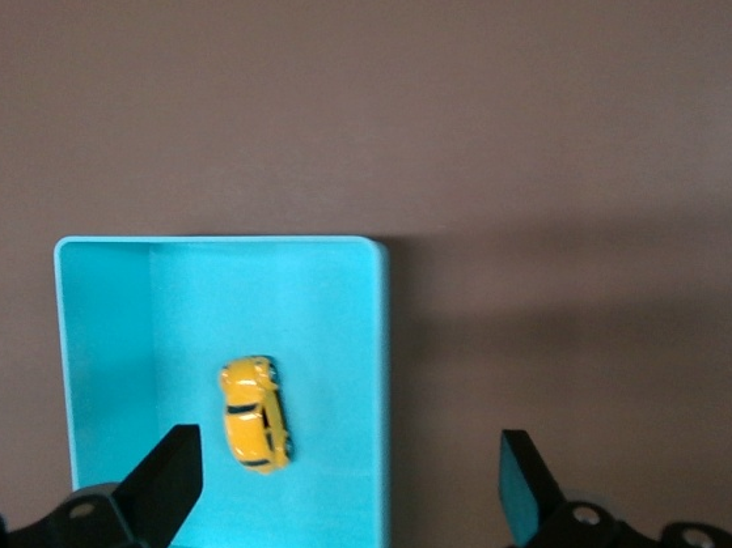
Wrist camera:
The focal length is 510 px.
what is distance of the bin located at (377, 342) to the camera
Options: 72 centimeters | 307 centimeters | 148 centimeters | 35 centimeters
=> 35 centimeters
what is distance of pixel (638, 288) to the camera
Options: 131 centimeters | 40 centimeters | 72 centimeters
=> 40 centimeters
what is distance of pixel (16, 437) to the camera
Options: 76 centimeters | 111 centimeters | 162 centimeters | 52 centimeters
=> 52 centimeters
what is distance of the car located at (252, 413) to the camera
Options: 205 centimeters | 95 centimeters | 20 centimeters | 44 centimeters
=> 44 centimeters
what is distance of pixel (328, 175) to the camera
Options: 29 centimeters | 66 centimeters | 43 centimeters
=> 43 centimeters
